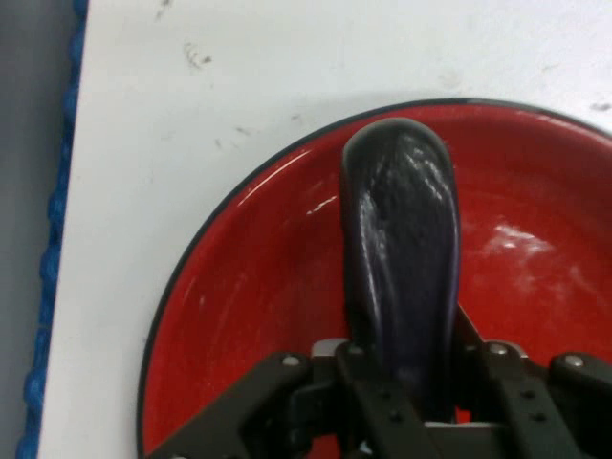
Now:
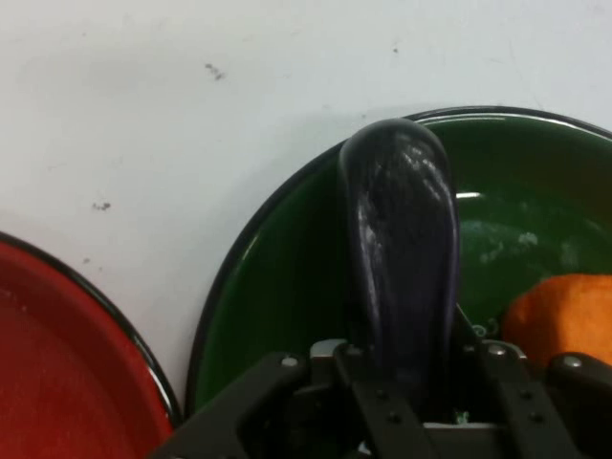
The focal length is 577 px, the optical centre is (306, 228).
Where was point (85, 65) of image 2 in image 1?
out of view
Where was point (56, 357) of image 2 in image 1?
[574, 239]
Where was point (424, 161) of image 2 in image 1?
moved
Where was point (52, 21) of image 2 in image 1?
out of view
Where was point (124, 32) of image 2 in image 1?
out of view
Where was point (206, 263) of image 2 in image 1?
out of view
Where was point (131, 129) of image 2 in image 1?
out of view
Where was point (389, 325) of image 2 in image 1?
moved
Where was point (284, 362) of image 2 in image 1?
on the gripper
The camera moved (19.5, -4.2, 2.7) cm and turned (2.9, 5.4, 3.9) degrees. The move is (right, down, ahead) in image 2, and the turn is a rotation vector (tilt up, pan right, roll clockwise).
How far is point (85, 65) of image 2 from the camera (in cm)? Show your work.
Same point in image 1: out of view, so can't triangulate
Depth by eye ≈ 26.9 cm
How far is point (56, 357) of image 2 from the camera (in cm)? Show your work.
Same point in image 1: (574, 239)
Lens distortion: small
Without the rotation = (574, 239) rotated by (-2.9, -5.4, -3.9) degrees = (512, 251)
Shift in x = 512 − 56 = 456 px
Pixels from centre = 512 − 306 = 206 px
Depth = (focal length × move right − pixels from centre × move ahead) / shift = (577 × 19.5 − 206 × 2.7) / 456 = (11251.5 − 556.2) / 456 = 10695.3 / 456 = 23.5 cm
